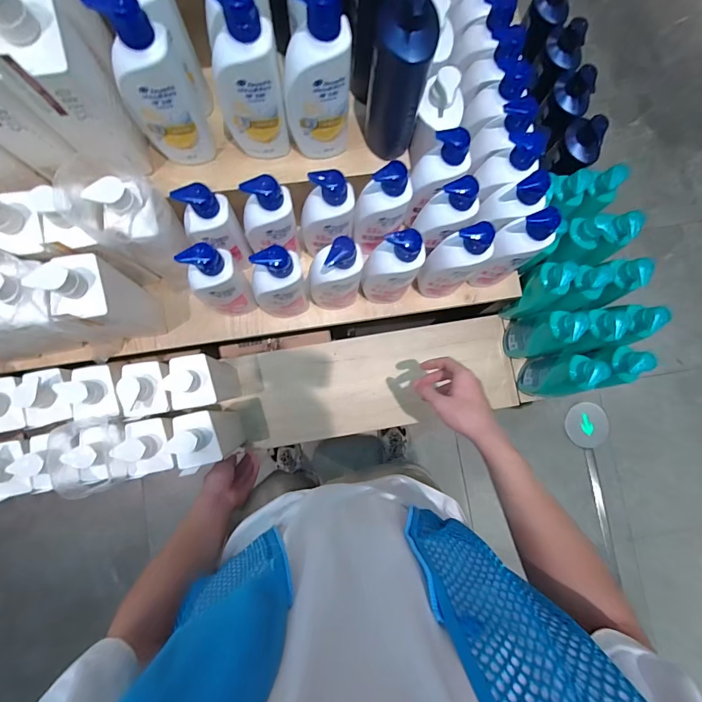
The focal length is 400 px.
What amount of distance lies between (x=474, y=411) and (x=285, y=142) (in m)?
0.467

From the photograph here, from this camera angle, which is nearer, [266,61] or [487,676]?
[487,676]

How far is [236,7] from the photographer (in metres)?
0.396

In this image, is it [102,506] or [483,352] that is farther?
[102,506]

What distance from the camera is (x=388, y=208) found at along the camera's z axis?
58.6cm

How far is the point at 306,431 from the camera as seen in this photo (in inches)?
32.42

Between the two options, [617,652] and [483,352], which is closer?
[617,652]

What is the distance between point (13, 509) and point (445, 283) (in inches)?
67.90

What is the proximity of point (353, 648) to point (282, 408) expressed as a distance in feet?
2.011

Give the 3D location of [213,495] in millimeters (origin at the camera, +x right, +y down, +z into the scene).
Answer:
(-219, 229, 625)

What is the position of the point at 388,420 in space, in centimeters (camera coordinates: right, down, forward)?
(7.9, 14.8, 83.9)

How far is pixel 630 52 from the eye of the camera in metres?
1.829

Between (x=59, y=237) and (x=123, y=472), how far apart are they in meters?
0.346

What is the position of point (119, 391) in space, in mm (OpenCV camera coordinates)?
(-358, 63, 611)

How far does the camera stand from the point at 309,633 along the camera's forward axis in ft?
0.839

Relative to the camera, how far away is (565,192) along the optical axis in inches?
27.95

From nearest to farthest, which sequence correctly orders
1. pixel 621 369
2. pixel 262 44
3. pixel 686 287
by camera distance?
pixel 262 44
pixel 621 369
pixel 686 287

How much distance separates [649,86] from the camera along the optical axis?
179.4 cm

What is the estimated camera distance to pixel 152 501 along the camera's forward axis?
144.0 centimetres

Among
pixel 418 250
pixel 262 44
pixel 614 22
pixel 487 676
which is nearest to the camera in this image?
pixel 487 676

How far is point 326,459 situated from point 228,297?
1.053 m

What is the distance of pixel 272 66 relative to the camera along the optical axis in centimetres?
45.1

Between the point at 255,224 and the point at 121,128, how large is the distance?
0.648 ft
